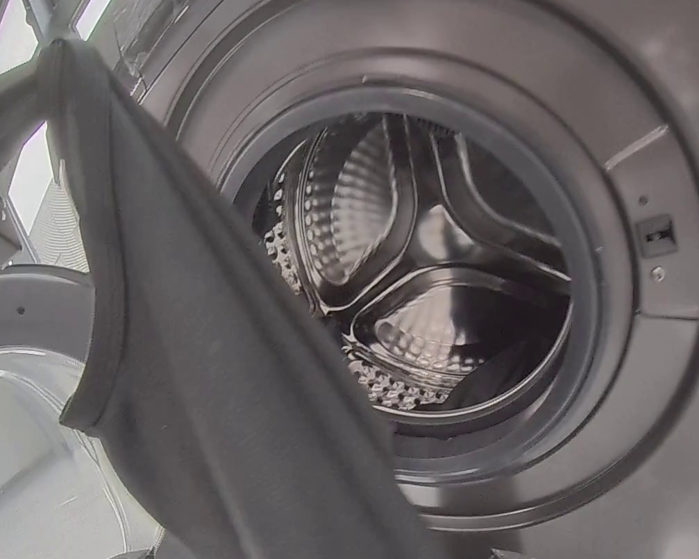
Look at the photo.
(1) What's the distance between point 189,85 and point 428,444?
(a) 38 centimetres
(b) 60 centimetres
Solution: a
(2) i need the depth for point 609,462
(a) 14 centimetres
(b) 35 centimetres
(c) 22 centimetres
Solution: c
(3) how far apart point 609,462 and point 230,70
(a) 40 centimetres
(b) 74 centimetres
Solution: a
